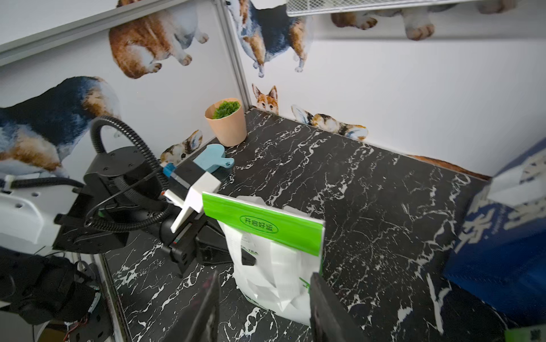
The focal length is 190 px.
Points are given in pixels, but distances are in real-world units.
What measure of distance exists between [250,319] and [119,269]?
36.2cm

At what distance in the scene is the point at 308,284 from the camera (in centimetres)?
18.2

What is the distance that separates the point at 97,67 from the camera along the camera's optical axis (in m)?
0.523

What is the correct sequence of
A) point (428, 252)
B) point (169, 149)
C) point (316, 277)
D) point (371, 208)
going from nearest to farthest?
point (316, 277) → point (428, 252) → point (371, 208) → point (169, 149)

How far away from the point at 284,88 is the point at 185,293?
0.655 metres

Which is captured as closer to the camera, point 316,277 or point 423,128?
point 316,277

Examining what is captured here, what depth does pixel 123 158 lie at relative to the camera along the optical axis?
0.236 m

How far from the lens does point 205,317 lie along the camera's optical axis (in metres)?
0.071

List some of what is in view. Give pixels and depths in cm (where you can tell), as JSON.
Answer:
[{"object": "takeout bag", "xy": [274, 260]}, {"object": "table", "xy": [355, 192], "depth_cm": 46.2}]

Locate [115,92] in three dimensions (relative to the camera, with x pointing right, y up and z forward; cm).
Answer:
(-44.5, 22.5, 56.8)

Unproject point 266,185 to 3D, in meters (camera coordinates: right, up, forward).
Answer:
(0.005, -0.031, 0.537)

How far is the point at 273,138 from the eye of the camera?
677 millimetres

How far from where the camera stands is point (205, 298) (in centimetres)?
7.9

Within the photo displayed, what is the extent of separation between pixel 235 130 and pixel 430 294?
59.3cm

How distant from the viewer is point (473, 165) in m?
0.436

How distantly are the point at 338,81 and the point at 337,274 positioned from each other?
46.9 centimetres

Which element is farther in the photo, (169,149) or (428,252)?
(169,149)

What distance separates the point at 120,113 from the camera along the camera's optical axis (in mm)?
595
